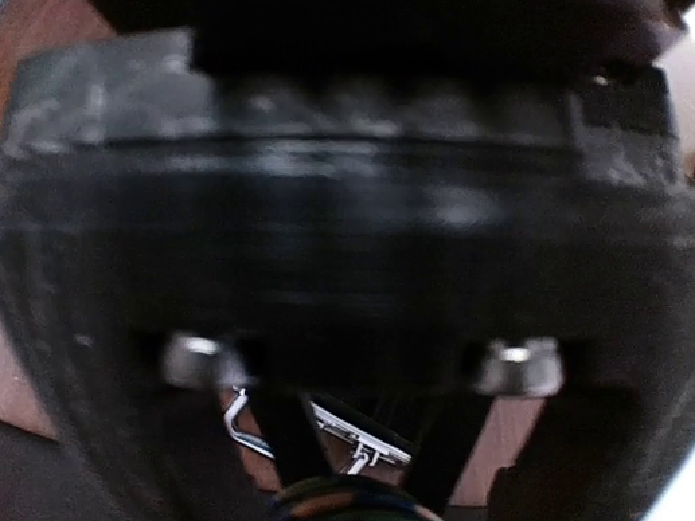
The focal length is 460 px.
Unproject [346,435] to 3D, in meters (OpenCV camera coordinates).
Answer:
(-0.002, 0.119, 0.294)

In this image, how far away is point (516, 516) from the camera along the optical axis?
5.2 centimetres

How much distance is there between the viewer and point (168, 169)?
0.118ft

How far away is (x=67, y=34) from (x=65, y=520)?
37.0 cm

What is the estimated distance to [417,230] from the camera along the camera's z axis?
36mm

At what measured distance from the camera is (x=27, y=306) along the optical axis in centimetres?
3.9

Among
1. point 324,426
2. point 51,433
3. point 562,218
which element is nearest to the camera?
point 562,218

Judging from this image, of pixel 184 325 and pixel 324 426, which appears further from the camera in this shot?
pixel 324 426

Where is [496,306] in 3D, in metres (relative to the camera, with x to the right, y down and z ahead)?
(0.013, 0.004, 0.038)

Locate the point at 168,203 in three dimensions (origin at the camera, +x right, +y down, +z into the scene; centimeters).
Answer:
(-1.5, -0.5, 3.6)

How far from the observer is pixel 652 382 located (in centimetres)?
3.8

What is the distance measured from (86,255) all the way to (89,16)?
0.424 meters

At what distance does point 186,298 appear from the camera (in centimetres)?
3.9

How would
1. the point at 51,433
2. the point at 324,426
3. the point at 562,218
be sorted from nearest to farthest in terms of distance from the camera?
the point at 562,218 → the point at 51,433 → the point at 324,426

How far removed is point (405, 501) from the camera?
0.259ft

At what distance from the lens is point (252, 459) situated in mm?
279

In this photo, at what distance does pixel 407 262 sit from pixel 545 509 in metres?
0.039

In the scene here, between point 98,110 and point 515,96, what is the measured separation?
0.038 meters

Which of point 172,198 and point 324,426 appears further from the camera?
point 324,426

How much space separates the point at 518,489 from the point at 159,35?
0.222 feet

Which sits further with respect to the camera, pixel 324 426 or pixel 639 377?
pixel 324 426

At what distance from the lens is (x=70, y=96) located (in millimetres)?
37

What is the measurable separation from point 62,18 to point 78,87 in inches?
16.14
